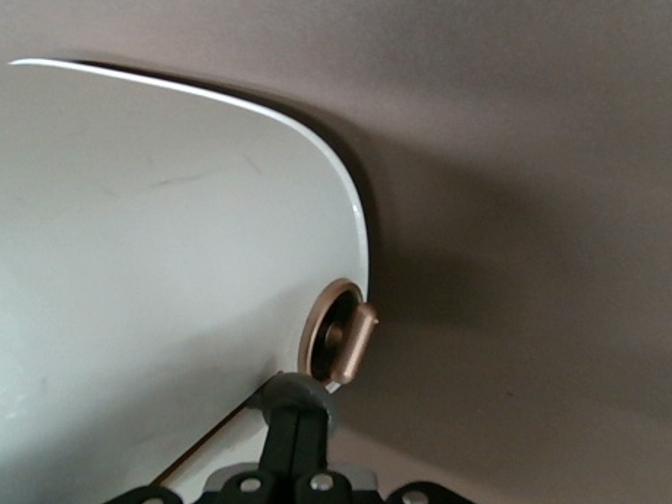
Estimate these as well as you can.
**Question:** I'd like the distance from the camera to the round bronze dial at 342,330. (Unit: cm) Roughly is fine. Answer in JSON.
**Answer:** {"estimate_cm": 20}

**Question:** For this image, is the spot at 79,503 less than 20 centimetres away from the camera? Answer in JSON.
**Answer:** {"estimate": true}

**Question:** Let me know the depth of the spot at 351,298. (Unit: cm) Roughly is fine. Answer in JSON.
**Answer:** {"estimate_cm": 20}

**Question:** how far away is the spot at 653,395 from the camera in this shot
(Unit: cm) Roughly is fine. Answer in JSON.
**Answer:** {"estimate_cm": 19}

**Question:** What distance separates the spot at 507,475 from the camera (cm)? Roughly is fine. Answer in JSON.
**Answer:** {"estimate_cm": 24}

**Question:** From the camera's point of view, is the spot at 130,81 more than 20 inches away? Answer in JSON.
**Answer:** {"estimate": false}

